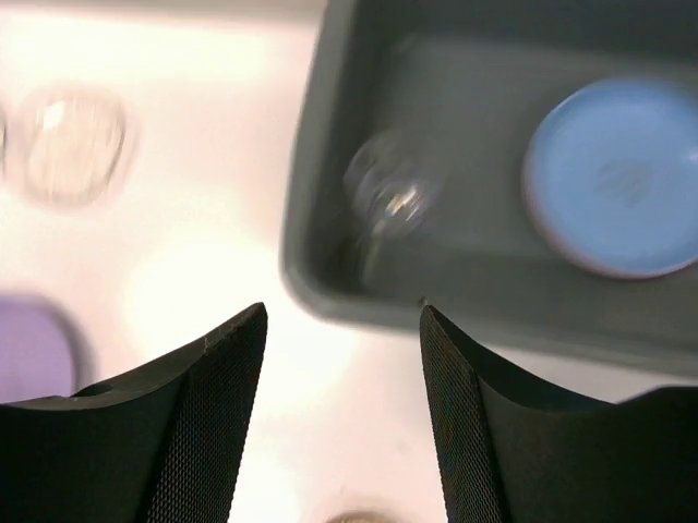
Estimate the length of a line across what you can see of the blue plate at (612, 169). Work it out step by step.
True size ≈ 20.2 cm
Opposite edges: (610, 80), (610, 275)
Size in pixels = 275 − 80 = 195 px
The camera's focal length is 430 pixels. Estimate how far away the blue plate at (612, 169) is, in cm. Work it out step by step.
Distance = focal length × true size ÷ size in pixels = 430 × 20.2 ÷ 195 = 44.5 cm
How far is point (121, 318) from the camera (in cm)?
46.7
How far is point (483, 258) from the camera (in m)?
0.445
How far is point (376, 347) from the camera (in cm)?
44.0
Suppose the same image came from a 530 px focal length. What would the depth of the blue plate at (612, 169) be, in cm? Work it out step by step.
Distance = focal length × true size ÷ size in pixels = 530 × 20.2 ÷ 195 = 54.9 cm
